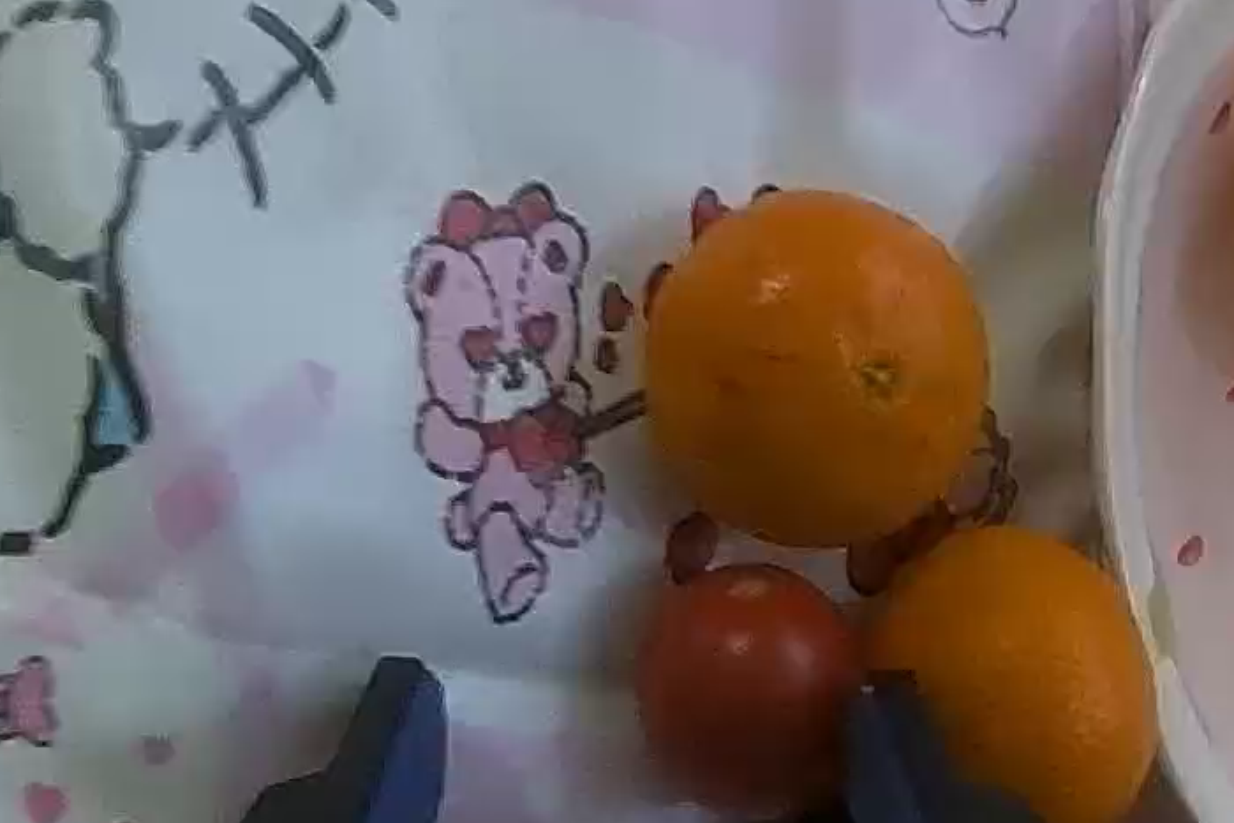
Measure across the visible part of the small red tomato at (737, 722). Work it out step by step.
True size ≈ 3.1 cm
Opposite edges: (719, 809), (772, 566)
Apparent size = √((772 - 719)² + (809 - 566)²) = 249 px
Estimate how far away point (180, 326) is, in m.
0.11
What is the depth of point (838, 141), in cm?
14.7
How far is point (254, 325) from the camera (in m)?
0.12
